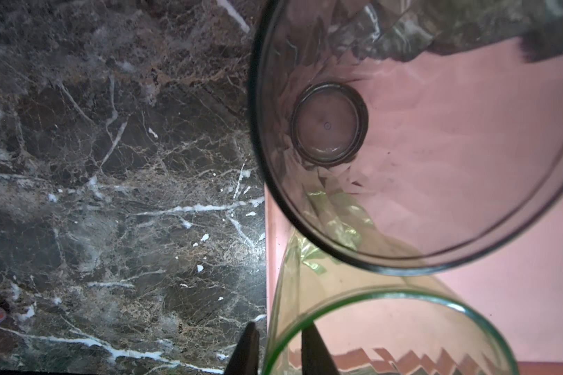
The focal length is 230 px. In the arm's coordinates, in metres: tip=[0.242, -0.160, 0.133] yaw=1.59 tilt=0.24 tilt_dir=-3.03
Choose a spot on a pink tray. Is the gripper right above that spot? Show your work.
Pink tray: pixel (542, 286)
Going straight down, the gripper lands at: (277, 230)
Error right in the image ≈ 0.245 m
Error up in the image ≈ -0.051 m
Image right, in the arm's axes = (cos(yaw), sin(yaw)) = (cos(1.59), sin(1.59)) = (-0.019, 1.000)
Image up, in the arm's axes = (-sin(yaw), cos(yaw)) = (-1.000, -0.019)
Move = error right × image right + error up × image up = 0.245 × (-0.019, 1.000) + (-0.051) × (-1.000, -0.019) = (0.046, 0.246) m
Target = tip + move = (0.242, -0.160) + (0.046, 0.246) = (0.288, 0.086) m
Length of the move = √(0.046² + 0.246²) = 0.250 m
Lined up (within 0.02 m)? 0.250 ≥ 0.02, so no
